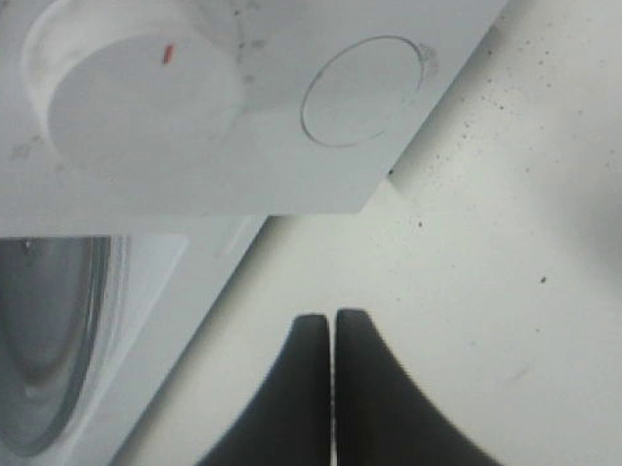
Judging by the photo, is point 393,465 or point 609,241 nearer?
point 393,465

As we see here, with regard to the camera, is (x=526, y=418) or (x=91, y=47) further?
(x=526, y=418)

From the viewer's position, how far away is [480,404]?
187 mm

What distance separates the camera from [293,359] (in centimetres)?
9.9

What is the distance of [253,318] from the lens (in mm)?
271

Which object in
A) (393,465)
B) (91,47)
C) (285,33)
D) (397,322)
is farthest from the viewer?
(397,322)

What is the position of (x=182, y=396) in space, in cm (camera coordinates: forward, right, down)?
(31.0, -6.0, 7.6)

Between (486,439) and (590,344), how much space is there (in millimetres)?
42

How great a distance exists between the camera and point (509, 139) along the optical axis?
181 millimetres

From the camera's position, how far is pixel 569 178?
0.17 meters

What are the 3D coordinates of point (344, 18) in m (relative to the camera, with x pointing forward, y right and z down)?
(0.133, 0.007, -0.044)

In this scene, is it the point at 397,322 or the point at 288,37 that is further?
the point at 397,322

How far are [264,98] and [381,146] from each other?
4.5 cm

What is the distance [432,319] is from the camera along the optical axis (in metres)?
0.20

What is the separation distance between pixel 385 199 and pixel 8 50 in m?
0.13

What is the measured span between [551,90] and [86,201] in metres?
0.12

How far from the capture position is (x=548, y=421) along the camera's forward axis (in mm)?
171

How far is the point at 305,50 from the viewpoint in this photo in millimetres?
134

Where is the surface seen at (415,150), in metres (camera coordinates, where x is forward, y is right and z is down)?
(0.207, 0.034, -0.026)

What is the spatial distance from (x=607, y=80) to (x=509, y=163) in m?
0.03

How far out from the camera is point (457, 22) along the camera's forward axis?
5.98 inches

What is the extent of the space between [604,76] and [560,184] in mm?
29

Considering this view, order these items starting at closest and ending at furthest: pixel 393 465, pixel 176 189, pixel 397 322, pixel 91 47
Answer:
pixel 393 465
pixel 91 47
pixel 176 189
pixel 397 322
